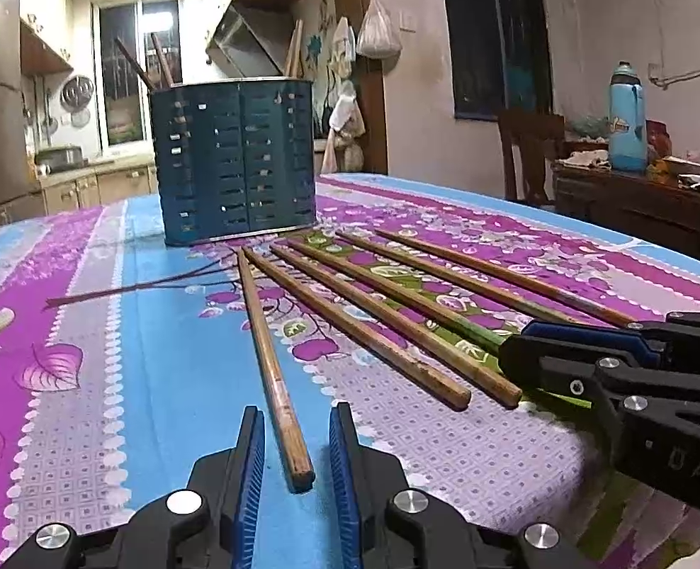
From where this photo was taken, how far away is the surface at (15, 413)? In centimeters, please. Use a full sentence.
The surface at (15, 413) is at a depth of 12.8 centimeters.
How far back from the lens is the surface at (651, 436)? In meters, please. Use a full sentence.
The distance from the camera to the surface at (651, 436) is 0.079 meters.
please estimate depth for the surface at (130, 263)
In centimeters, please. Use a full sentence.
The surface at (130, 263) lies at roughly 31.3 centimeters from the camera.
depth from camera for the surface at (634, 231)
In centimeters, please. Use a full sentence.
From where the picture was taken, the surface at (634, 231) is about 96.2 centimeters away.
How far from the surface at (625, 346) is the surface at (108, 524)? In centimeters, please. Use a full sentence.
The Euclidean distance from the surface at (108, 524) to the surface at (625, 346) measures 17.3 centimeters.
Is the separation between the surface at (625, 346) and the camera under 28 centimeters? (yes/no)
yes
